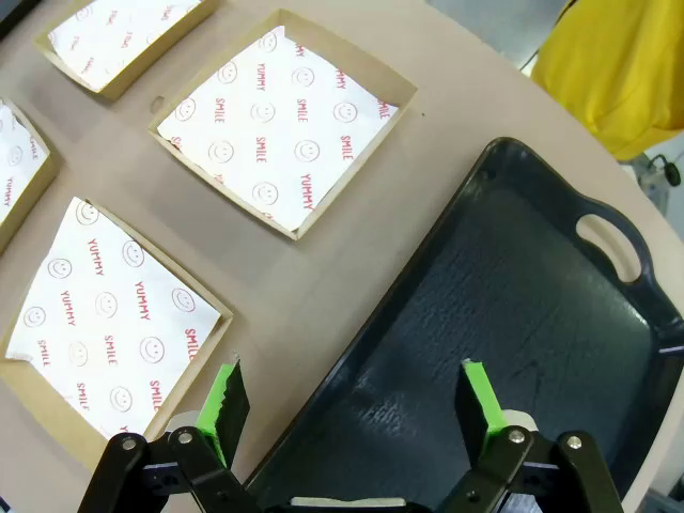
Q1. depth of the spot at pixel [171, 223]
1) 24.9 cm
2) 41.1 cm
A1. 1

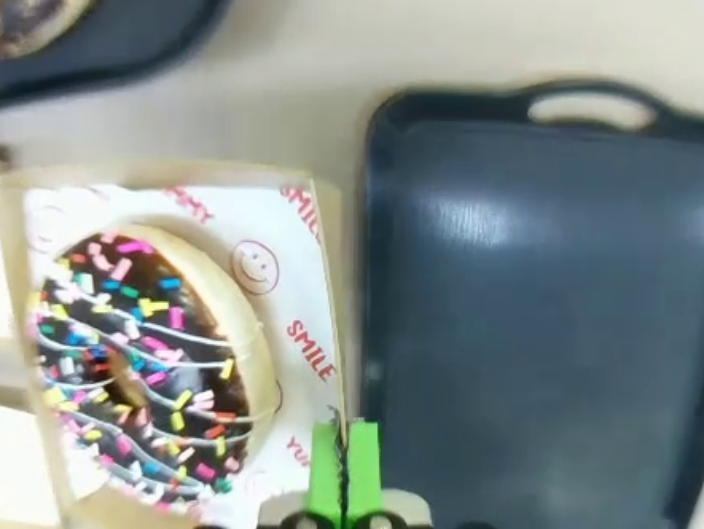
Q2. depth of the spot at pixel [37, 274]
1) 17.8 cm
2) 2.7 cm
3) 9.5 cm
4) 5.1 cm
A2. 1

